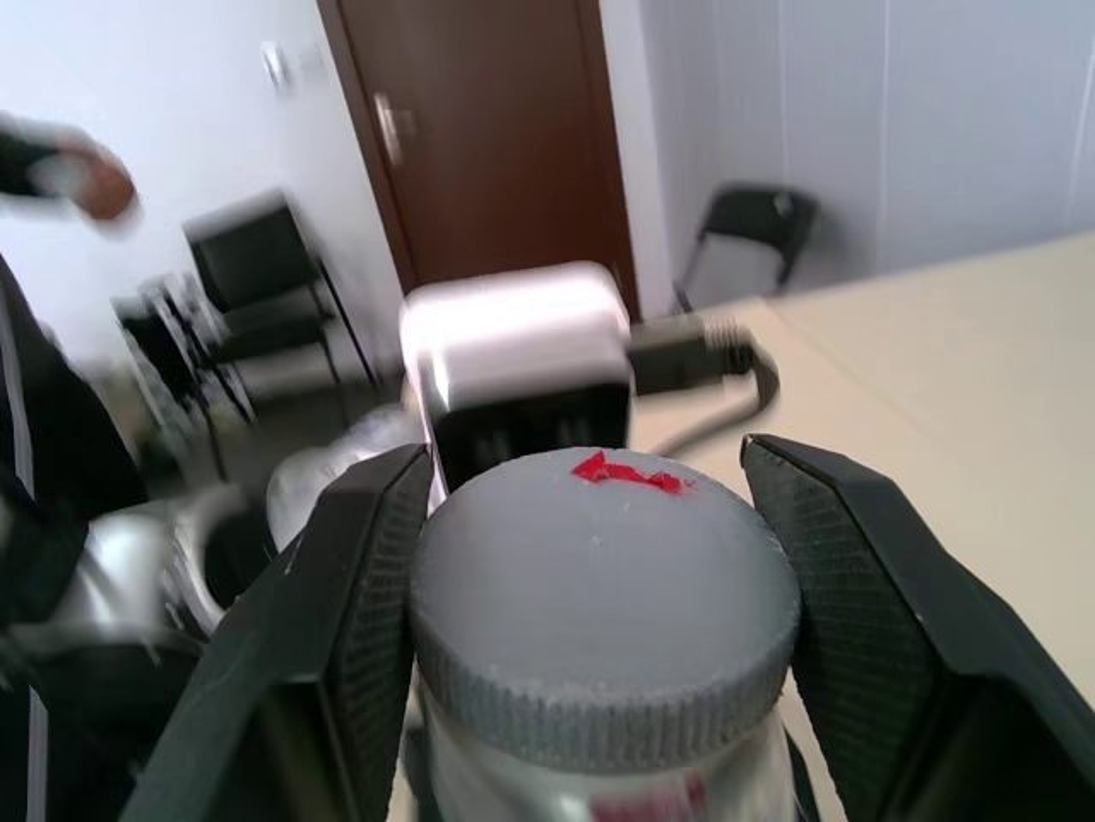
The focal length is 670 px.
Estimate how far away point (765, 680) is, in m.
0.07
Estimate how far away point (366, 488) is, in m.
0.08
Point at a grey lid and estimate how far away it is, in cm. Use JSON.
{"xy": [606, 625], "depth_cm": 7.3}
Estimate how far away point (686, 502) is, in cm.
9.0
